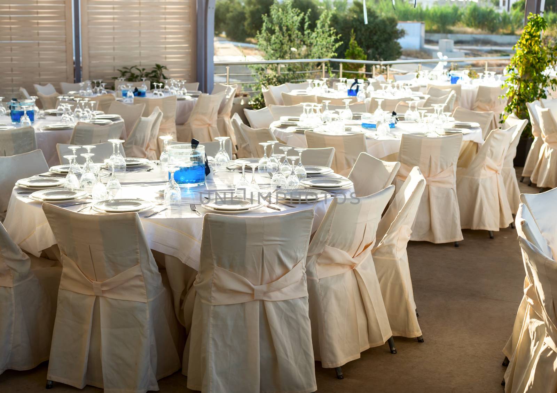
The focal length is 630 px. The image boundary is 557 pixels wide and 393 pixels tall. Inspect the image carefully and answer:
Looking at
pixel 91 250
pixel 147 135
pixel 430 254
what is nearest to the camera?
pixel 91 250

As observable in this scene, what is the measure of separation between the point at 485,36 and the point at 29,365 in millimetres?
31482

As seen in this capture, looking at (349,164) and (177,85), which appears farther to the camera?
(177,85)

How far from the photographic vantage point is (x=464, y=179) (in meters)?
5.67

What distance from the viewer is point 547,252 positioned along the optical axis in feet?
9.34

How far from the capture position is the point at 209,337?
2.77 m

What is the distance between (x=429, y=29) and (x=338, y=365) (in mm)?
30812

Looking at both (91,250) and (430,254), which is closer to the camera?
(91,250)

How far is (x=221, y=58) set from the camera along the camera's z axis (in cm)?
2831

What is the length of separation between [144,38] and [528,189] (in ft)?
21.6

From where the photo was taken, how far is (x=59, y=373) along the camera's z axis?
300 cm

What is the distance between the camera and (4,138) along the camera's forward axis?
205 inches

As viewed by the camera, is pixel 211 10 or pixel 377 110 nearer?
pixel 377 110

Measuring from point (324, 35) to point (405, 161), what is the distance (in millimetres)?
13830

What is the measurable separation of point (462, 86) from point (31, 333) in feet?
26.0

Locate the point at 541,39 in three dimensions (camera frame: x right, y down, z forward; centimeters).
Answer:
(334, -199, 800)

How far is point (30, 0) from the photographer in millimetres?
9523

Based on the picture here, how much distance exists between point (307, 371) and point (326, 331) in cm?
28

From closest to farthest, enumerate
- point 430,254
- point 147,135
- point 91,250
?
point 91,250
point 430,254
point 147,135

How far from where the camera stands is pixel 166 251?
302 cm

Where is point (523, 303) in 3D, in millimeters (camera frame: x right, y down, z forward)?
(1166, 511, 3008)

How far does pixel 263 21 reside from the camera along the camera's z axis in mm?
27641

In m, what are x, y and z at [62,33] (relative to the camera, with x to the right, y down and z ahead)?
(-3.36, -2.53, 9.82)
